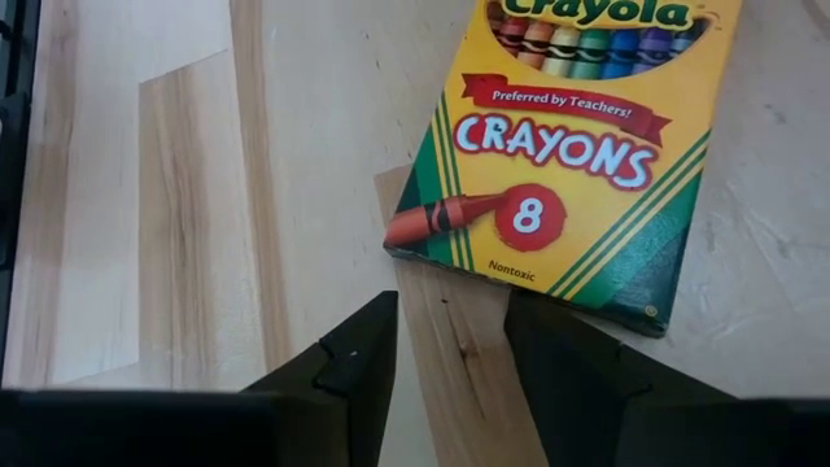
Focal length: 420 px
need to line the fingers up with the crayon box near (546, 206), which way, left or right?
Right.
How far does the crayon box lie from the point of view of this shot?
3.6 in.
